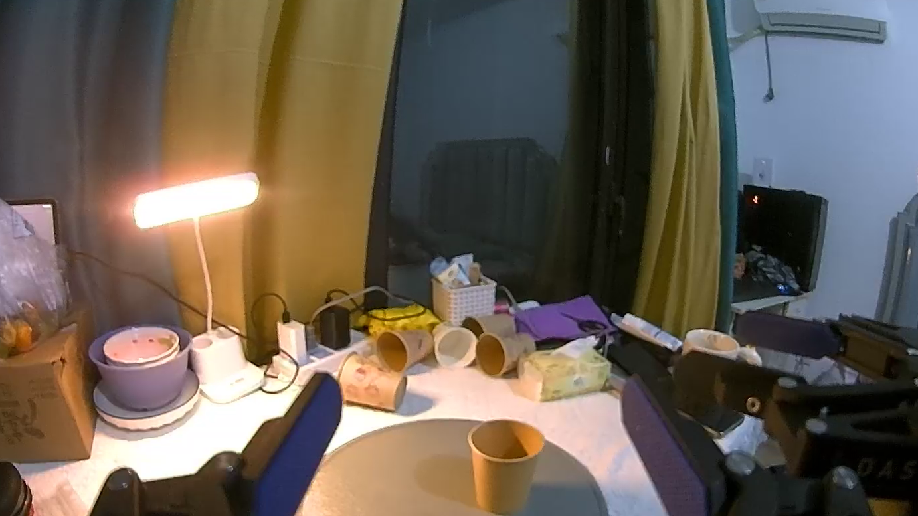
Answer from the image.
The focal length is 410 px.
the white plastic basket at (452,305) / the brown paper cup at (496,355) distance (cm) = 13.7
